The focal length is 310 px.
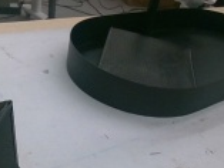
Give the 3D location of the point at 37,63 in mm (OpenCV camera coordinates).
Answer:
(-74, -20, 307)

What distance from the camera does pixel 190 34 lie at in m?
0.455

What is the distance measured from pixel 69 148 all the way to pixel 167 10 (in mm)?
280

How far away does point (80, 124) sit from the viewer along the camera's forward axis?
9.26 inches

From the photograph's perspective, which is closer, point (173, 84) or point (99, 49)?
point (173, 84)

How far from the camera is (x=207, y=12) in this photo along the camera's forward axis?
0.460 meters

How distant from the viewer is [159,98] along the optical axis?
0.254 metres

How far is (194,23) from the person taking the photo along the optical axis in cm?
46.0

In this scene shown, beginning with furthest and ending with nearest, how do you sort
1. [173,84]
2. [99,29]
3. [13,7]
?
1. [13,7]
2. [99,29]
3. [173,84]

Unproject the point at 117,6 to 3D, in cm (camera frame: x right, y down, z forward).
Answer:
(4.3, -62.8, 260.3)

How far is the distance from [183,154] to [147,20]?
0.216m

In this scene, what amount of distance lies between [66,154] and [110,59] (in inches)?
5.09

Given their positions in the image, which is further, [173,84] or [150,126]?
[173,84]

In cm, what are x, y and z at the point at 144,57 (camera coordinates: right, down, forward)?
(3.4, -2.7, 32.7)

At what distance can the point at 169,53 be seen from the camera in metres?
0.348

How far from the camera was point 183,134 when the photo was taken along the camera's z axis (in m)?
0.250

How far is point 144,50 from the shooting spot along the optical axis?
1.106 feet

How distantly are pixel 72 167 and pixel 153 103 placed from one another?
0.093 metres

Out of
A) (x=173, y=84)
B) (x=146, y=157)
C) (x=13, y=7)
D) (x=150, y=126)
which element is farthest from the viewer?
(x=13, y=7)

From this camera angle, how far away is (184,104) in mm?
266

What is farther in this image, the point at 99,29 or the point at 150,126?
the point at 99,29

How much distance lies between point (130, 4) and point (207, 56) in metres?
2.344

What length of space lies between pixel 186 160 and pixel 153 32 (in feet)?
0.773
